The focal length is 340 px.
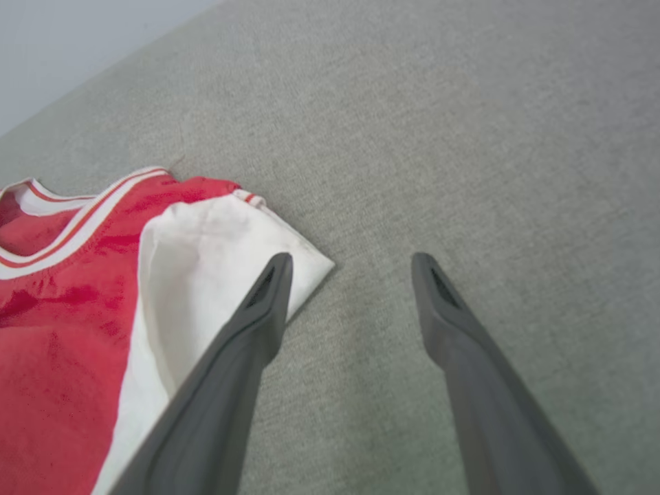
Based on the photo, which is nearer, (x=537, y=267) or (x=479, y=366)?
(x=479, y=366)

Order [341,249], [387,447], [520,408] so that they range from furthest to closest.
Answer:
1. [341,249]
2. [387,447]
3. [520,408]

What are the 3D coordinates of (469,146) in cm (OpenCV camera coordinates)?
(6.5, -4.7, 15.2)

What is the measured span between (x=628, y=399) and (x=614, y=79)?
0.14 metres

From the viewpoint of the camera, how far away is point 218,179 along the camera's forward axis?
19.2 centimetres

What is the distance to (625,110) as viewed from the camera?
5.31 inches

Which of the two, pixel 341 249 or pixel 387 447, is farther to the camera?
pixel 341 249

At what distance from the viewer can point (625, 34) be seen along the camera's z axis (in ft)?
0.49

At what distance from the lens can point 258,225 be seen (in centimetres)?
15.2

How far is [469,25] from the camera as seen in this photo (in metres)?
0.19

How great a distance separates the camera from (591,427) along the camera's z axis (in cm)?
10.2

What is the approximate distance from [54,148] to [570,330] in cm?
37.4

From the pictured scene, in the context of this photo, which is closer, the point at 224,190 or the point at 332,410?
the point at 332,410

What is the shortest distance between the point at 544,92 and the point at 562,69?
18 millimetres

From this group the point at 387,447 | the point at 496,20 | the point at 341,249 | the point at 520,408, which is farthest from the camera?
the point at 496,20

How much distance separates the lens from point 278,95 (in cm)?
20.9

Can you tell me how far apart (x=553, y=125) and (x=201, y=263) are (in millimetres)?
168

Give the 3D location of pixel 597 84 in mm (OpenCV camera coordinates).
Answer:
(123, -75, 144)

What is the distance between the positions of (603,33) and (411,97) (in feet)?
0.33

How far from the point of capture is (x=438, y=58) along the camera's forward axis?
182 mm

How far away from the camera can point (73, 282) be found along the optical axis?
0.17 metres

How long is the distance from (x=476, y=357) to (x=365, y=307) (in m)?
0.07

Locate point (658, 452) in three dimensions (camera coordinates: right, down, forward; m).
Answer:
(0.102, 0.064, 0.094)
